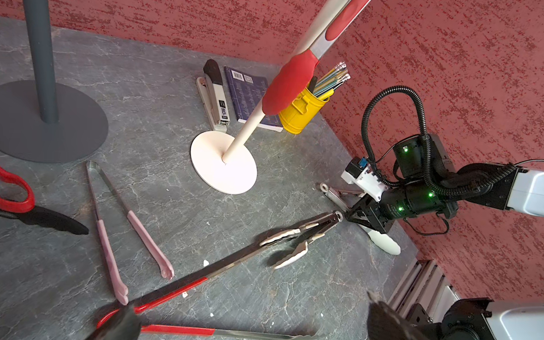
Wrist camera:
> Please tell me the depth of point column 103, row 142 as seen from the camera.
~335 mm
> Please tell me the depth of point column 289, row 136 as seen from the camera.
~648 mm
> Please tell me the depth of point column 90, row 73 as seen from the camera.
~392 mm
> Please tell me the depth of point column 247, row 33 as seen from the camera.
~667 mm
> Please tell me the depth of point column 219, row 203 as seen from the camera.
~399 mm
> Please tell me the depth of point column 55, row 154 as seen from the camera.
~287 mm
